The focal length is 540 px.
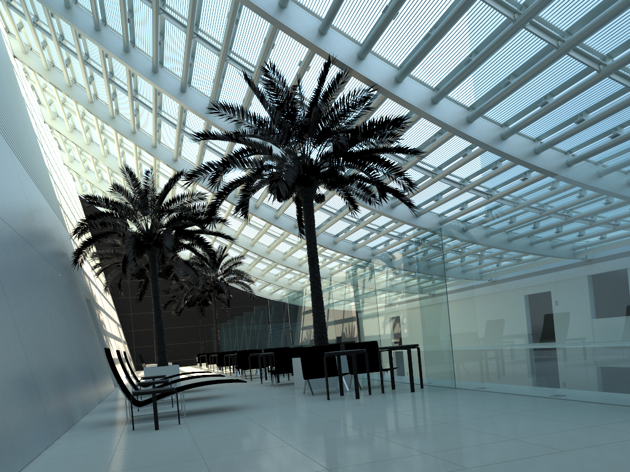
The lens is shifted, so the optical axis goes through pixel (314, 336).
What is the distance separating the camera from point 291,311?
1681cm

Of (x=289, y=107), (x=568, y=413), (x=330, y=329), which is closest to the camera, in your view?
(x=568, y=413)

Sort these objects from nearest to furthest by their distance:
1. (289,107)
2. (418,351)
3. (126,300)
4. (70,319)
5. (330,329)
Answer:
(418,351), (289,107), (70,319), (330,329), (126,300)

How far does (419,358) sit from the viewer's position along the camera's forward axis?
9225 mm

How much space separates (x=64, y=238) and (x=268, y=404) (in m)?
11.6

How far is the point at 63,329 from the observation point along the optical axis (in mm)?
10501

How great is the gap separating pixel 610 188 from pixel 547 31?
5.50m

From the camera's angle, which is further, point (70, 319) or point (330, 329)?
point (330, 329)

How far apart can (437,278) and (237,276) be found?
21.5 metres

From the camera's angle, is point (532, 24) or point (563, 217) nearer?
point (563, 217)

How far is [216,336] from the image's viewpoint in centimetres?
2975

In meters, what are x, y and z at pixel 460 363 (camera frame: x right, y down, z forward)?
(2.32, 0.44, 8.56)

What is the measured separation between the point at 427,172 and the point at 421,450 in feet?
41.8

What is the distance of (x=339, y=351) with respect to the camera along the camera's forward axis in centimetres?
854

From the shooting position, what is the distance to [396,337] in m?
10.7

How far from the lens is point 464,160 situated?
14.0 m

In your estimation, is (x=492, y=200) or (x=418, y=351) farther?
(x=492, y=200)

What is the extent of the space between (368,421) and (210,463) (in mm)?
2170

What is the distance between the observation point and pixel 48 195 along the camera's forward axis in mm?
16542

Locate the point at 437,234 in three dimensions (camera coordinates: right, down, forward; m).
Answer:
(2.00, -1.66, 8.77)

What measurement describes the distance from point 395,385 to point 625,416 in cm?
544

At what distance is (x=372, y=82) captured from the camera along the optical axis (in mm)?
11688

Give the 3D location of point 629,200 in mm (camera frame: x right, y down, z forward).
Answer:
(3146, -1352, 5363)
